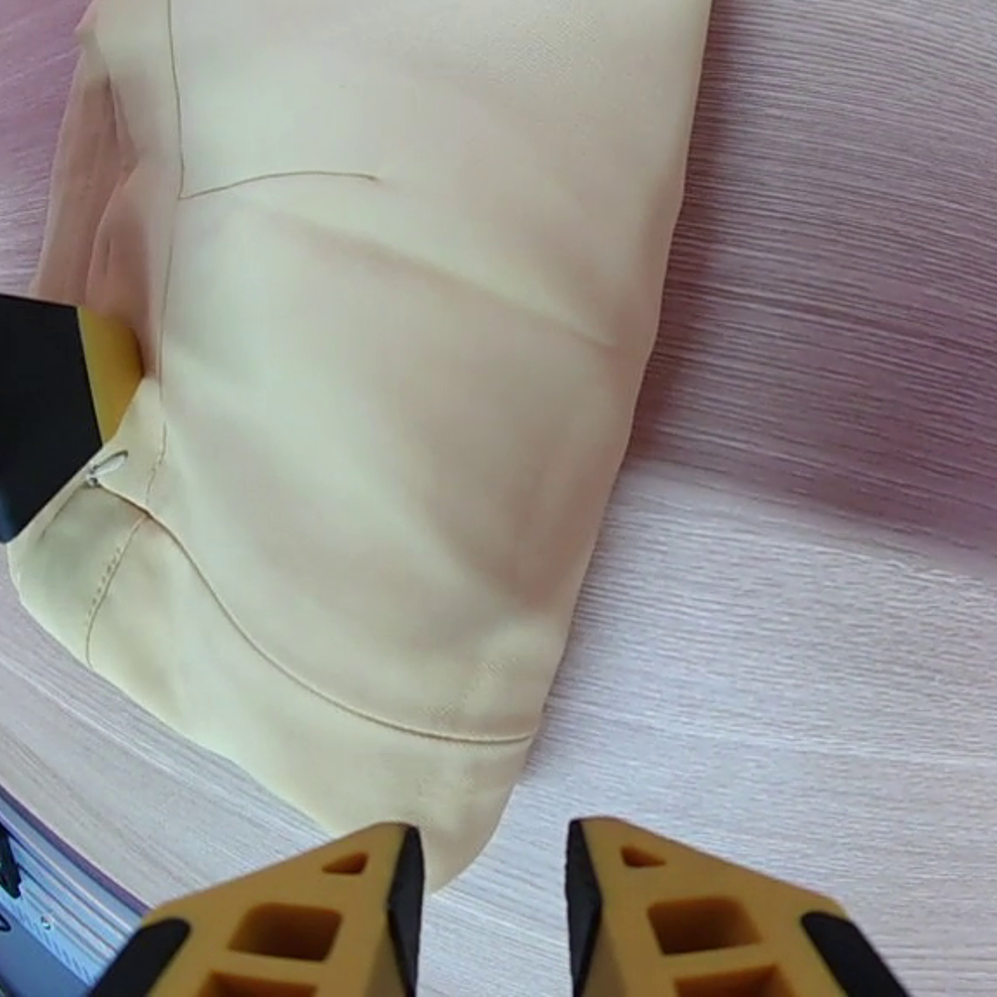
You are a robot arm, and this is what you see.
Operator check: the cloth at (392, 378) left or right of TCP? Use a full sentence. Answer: To reach the cloth at (392, 378), the hand has to go left.
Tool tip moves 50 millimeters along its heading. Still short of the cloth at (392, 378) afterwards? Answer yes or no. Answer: Yes
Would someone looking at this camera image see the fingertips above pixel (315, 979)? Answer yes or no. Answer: Yes.
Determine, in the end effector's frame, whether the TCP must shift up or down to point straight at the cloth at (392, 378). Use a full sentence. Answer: In gripper coordinates, the vertical direction toward the cloth at (392, 378) is up.
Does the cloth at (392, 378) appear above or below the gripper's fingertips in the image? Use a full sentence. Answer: The cloth at (392, 378) appears above the gripper's fingertips in the image.
